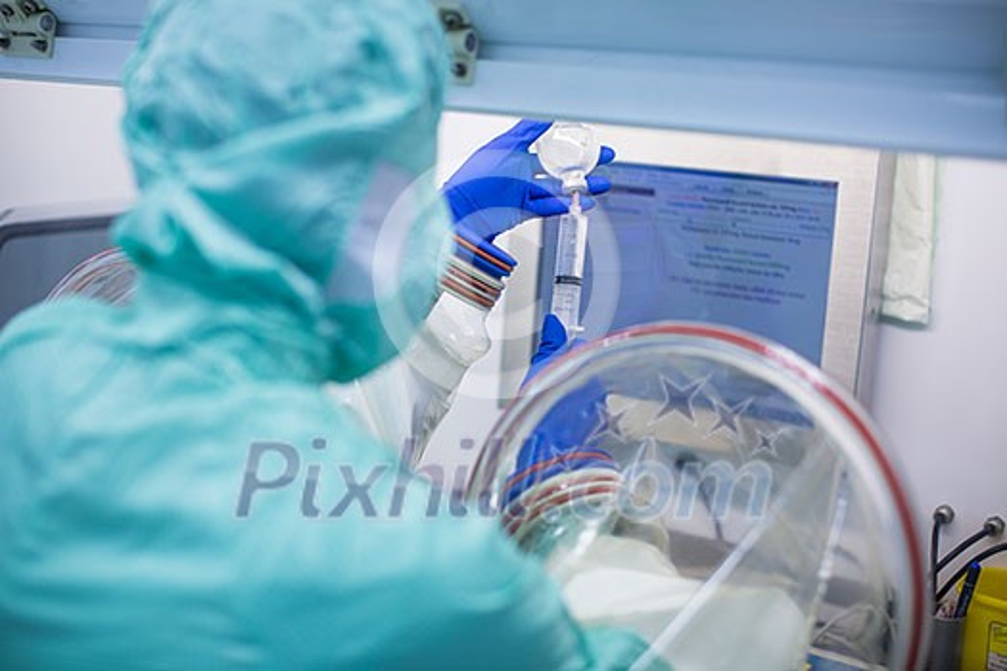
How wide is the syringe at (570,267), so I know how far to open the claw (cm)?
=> 2 centimetres
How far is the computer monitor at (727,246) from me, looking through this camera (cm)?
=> 174 centimetres
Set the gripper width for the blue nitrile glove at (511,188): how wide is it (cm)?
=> 10 centimetres
